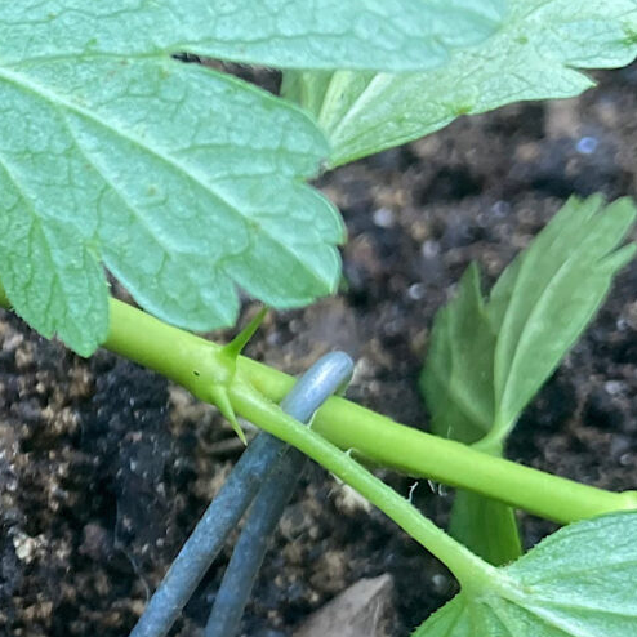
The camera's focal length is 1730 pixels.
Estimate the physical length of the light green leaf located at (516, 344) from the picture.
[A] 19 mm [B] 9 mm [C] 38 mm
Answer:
[C]
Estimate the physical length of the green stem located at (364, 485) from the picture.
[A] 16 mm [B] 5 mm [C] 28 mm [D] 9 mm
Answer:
[C]
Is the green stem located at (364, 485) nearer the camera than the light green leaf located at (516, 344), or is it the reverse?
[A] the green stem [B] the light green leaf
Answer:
[A]
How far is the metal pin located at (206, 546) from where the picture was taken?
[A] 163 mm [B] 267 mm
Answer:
[A]
